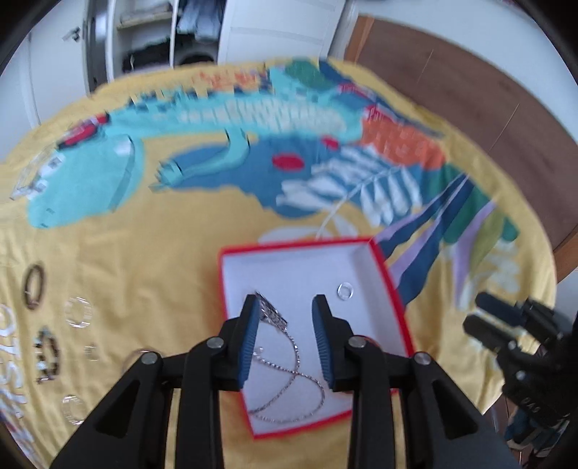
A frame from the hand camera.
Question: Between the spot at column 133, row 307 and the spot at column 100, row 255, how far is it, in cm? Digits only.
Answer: 9.7

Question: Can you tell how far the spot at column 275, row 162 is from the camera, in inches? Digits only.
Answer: 15.5

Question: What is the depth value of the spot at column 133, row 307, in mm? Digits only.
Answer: 210

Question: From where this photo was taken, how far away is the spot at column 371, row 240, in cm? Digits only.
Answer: 29.4

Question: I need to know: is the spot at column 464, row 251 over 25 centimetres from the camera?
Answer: Yes

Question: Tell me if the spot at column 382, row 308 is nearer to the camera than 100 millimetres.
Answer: No

